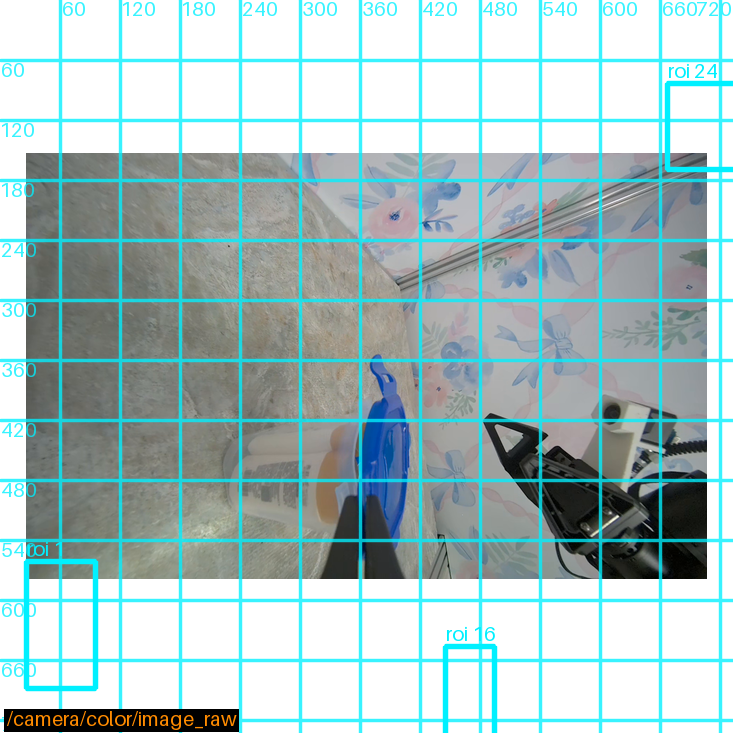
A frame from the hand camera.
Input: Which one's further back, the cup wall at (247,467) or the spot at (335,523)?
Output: The cup wall at (247,467) is further away.
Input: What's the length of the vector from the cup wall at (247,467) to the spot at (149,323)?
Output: 12.6 centimeters
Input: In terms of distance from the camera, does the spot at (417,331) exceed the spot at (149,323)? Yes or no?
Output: Yes
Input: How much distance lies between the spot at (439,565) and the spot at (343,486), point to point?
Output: roughly 64.4 centimeters
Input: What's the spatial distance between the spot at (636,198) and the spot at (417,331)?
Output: roughly 54.5 centimeters
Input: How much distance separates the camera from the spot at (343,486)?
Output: Estimated at 13.3 centimeters.
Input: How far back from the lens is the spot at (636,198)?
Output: Approximately 52.7 centimeters.
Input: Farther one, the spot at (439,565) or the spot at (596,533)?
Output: The spot at (439,565) is farther.
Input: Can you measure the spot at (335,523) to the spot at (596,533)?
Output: About 21.8 centimeters apart.
